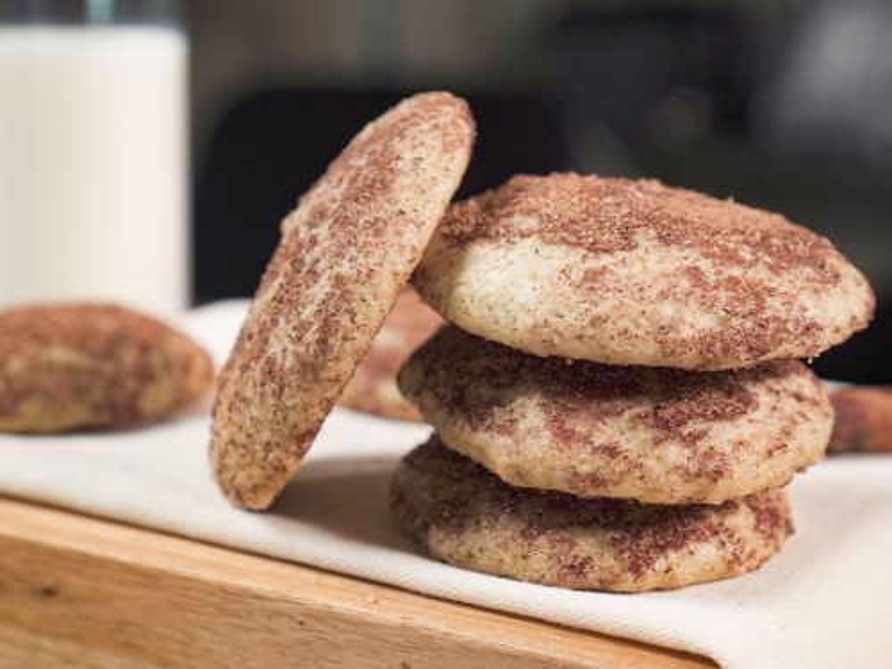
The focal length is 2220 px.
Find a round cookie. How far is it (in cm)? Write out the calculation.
Location: (639, 275)
Edges: (425, 254), (871, 300)
Apparent span = √((871 − 425)² + (300 − 254)²) = 448 px
True span ≈ 7.4 cm
Depth = focal length × true span ÷ apparent span = 2220 × 7.4 ÷ 448 = 36.7 cm
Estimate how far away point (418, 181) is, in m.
0.370
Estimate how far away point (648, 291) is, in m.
0.359
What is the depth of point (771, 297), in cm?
36.2
